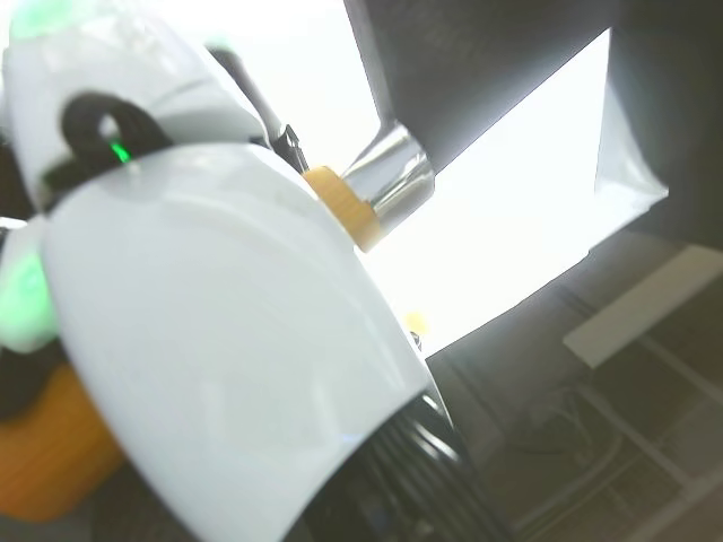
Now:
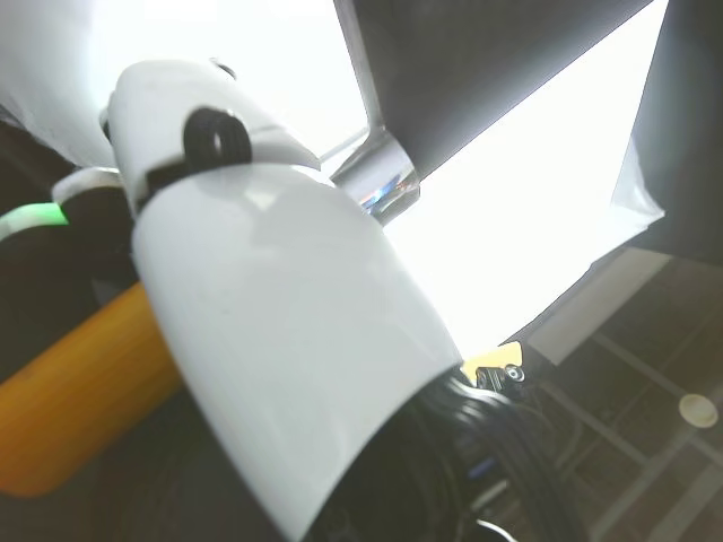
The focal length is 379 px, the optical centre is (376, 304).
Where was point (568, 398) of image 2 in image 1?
[608, 405]
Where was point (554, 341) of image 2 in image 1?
[592, 342]
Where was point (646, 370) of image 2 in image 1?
[702, 384]
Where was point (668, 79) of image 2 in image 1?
[641, 31]
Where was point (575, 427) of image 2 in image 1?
[612, 437]
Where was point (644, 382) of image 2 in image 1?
[698, 396]
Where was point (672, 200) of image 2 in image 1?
[678, 177]
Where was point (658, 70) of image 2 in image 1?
[627, 21]
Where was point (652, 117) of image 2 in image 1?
[633, 78]
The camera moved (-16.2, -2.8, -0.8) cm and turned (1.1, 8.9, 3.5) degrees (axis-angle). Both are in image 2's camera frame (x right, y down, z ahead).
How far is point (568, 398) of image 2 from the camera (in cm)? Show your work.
Match in image 1: (608, 405)
Lens distortion: too large to triangulate
Depth: about 220.0 cm
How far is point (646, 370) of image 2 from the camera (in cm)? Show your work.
Match in image 1: (702, 384)
Lens distortion: too large to triangulate
Depth: about 203.7 cm
